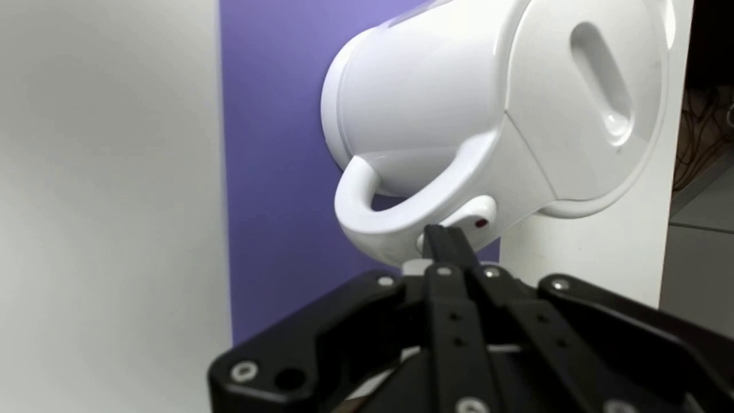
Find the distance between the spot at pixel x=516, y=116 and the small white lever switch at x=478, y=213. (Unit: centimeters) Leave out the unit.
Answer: 4.2
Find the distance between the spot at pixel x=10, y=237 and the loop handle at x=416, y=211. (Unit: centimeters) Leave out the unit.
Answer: 23.8
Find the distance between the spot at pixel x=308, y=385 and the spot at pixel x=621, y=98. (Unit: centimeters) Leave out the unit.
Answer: 19.1
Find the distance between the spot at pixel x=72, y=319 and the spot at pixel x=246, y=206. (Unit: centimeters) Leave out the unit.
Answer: 12.7
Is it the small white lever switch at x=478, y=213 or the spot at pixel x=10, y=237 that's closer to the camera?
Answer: small white lever switch at x=478, y=213
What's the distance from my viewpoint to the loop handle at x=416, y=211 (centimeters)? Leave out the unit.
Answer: 18.4
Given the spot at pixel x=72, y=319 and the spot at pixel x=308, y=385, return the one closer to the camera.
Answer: spot at pixel x=308, y=385
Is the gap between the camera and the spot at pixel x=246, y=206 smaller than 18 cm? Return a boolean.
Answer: false
